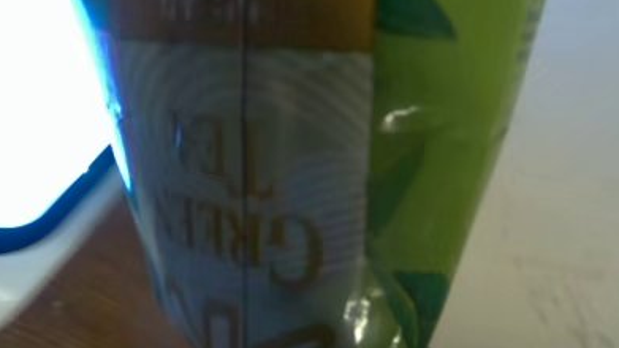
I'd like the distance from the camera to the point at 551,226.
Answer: 26 centimetres
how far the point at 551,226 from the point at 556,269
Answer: 5 centimetres
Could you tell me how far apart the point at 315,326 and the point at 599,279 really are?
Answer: 27 centimetres
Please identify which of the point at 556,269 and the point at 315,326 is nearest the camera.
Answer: The point at 315,326
